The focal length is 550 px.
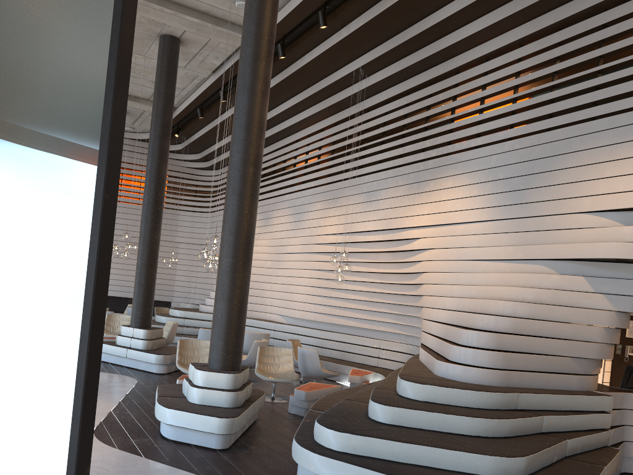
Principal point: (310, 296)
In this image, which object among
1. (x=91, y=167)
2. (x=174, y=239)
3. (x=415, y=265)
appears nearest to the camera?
(x=91, y=167)

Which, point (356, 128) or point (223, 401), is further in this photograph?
point (356, 128)

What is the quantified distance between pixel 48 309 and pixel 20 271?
0.13m

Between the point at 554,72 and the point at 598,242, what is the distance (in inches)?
93.2

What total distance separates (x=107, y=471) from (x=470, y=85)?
6.99 metres

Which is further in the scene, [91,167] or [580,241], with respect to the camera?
[580,241]

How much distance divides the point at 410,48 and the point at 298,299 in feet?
18.2

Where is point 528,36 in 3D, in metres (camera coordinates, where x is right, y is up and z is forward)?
(2.80, 3.35, 7.01)

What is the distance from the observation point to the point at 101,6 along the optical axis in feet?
4.40

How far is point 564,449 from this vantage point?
5.00 meters

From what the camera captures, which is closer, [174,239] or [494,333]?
[494,333]

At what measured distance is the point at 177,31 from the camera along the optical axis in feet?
31.6

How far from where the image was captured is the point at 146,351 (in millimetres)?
9457

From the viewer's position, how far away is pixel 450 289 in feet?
25.2

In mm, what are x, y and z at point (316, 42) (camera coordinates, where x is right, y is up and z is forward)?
(103, 4363, 9361)

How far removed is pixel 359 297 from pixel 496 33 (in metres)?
5.06

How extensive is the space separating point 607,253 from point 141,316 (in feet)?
24.4

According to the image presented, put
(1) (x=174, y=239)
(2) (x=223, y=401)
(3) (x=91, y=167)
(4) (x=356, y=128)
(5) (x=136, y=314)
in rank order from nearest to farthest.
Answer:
(3) (x=91, y=167)
(2) (x=223, y=401)
(5) (x=136, y=314)
(4) (x=356, y=128)
(1) (x=174, y=239)

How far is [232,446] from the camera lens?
5.64 meters

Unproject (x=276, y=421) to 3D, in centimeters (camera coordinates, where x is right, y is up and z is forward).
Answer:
(-43, -158, 689)

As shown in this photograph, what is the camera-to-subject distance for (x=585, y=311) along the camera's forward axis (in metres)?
5.95

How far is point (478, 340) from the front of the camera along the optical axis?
227 inches

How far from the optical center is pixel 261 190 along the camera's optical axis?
14255mm
